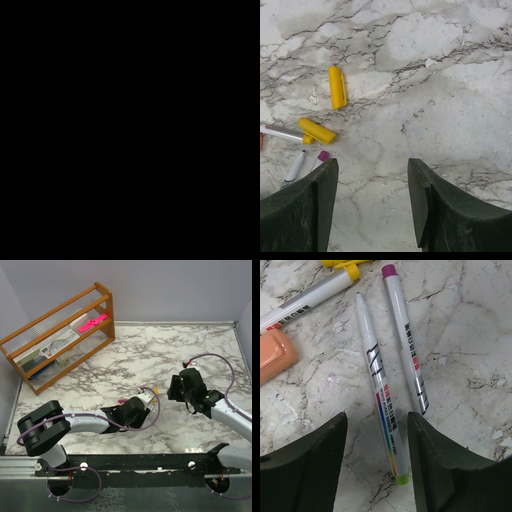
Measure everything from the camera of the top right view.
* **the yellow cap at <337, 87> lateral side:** left
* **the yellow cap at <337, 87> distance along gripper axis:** 103mm
